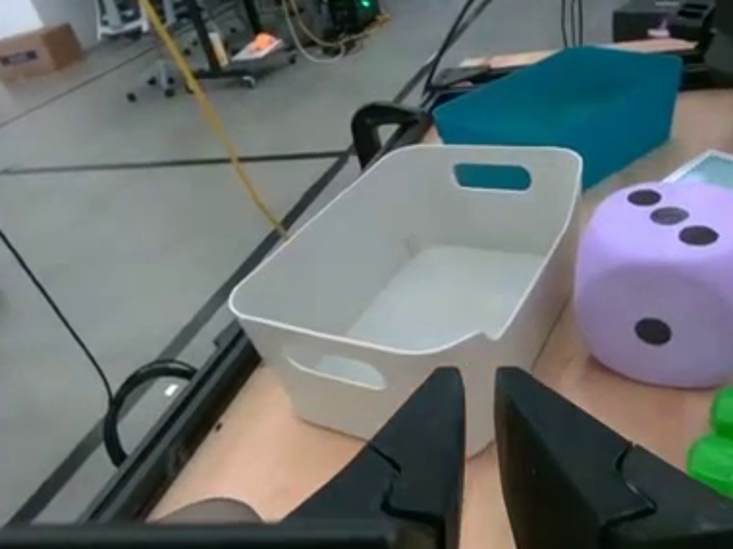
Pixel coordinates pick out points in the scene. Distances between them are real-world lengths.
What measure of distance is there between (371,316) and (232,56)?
4.37 metres

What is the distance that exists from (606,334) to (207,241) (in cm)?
224.4

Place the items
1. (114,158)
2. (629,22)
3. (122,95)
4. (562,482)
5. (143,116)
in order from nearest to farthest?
(562,482) < (629,22) < (114,158) < (143,116) < (122,95)

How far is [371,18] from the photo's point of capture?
4.81 metres

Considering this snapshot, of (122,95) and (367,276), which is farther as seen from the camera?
(122,95)

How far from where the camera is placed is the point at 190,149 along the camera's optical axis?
132.83 inches

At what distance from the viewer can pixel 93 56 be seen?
5736 mm

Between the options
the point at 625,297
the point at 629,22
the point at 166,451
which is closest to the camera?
the point at 625,297

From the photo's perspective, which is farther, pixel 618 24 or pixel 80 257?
pixel 618 24

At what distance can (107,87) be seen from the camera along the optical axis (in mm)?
5016

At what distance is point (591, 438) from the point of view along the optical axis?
7.4 cm

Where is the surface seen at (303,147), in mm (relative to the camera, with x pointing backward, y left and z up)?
(-3052, 297, 614)

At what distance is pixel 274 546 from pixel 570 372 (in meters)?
0.32

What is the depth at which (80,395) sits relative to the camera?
1.77 meters

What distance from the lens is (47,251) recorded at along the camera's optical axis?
2697 millimetres

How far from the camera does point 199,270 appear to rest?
2240mm

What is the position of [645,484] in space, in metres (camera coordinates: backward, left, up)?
(-0.062, -0.029, -0.022)

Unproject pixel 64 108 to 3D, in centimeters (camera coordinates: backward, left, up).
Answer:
(-486.5, 226.2, 124.8)

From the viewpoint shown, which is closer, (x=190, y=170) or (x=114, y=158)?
(x=190, y=170)

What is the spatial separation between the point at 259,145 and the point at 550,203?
2.97m

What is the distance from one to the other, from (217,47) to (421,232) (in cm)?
435.8

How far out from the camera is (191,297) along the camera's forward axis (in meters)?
2.10

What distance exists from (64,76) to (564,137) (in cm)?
595.2
